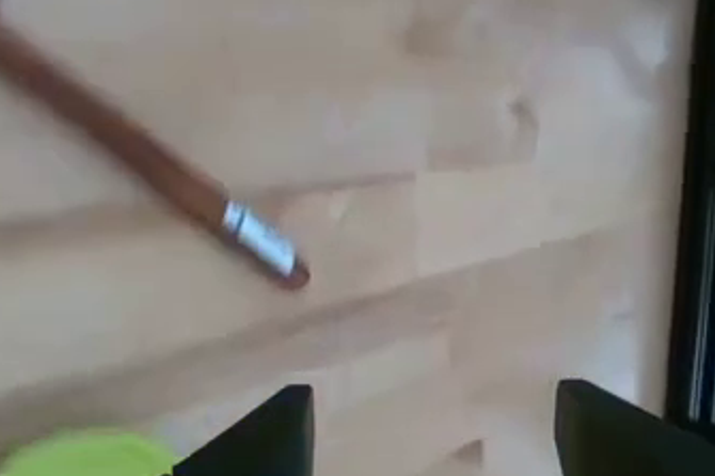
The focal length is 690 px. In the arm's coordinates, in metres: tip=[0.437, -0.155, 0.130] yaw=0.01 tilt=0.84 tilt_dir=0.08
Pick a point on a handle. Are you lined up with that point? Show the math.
Handle: at (84, 107)
Where the gripper would land, going straight down: (65, 266)
Offset right in the image ≈ 0.009 m
Offset up in the image ≈ 0.042 m
Image right, in the arm's axes = (cos(yaw), sin(yaw)) = (cos(0.01), sin(0.01)) = (1.000, 0.010)
Image up, in the arm's axes = (-sin(yaw), cos(yaw)) = (-0.010, 1.000)
Move = offset right × image right + offset up × image up = 0.009 × (1.000, 0.010) + 0.042 × (-0.010, 1.000) = (0.009, 0.042) m
Goal = tip + move = (0.437, -0.155) + (0.009, 0.042) = (0.446, -0.113) m
Distance to move = √(0.009² + 0.042²) = 0.043 m
Lined up (within 0.02 m)? 0.043 ≥ 0.02, so no
